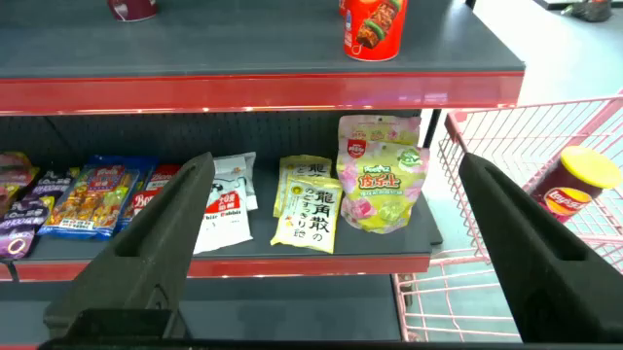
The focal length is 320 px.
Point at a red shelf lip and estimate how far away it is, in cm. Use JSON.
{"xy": [124, 95], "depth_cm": 35.8}
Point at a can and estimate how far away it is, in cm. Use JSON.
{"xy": [582, 174], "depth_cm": 39.7}
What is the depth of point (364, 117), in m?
0.646
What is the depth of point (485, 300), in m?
1.099
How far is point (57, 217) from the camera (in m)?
0.698
